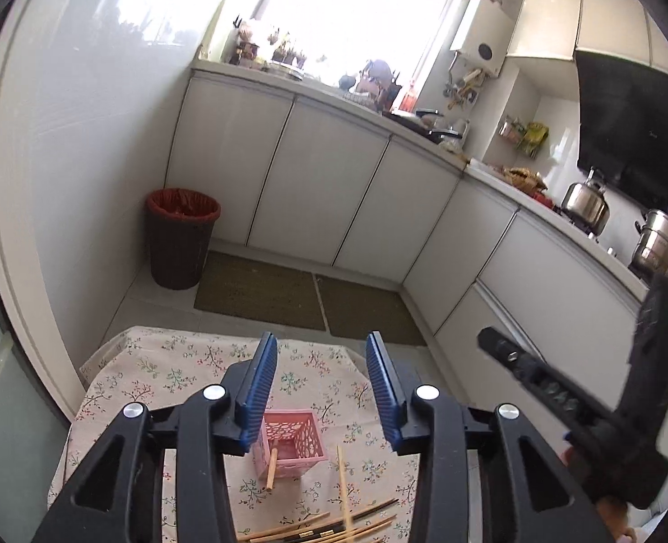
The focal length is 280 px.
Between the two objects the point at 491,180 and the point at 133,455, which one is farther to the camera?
the point at 491,180

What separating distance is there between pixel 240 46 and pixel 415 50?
106.4cm

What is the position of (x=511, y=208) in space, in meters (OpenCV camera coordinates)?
(0.664, -0.233, 0.868)

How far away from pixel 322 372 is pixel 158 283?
28.50 inches

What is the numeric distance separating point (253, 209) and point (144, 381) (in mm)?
836

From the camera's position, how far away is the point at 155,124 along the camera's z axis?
2.025 feet

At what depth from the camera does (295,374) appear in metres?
0.488

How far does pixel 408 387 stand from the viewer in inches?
3.38

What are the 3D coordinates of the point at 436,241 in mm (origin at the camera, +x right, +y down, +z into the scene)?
(486, -143, 1252)

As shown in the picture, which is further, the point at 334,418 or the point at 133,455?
the point at 334,418

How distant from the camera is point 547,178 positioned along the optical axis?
1.168 m

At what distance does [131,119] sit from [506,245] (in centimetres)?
121.8

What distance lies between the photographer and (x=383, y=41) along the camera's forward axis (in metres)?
1.253

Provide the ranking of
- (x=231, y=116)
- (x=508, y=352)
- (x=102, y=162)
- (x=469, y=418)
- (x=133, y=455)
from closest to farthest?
(x=133, y=455) → (x=469, y=418) → (x=508, y=352) → (x=102, y=162) → (x=231, y=116)

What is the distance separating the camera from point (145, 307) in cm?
76.0

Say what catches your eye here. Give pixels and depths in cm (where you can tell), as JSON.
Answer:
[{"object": "basket", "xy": [290, 441], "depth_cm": 36.2}, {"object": "table", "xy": [113, 382], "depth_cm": 31.2}, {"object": "brown bin", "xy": [180, 238], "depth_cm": 76.6}, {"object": "floral cloth", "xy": [180, 374], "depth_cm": 38.8}, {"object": "white cabinets", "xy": [316, 188], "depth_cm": 106.5}, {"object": "chopsticks", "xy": [316, 536]}]

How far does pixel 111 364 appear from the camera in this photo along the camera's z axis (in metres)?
0.332

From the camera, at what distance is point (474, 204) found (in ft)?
3.471
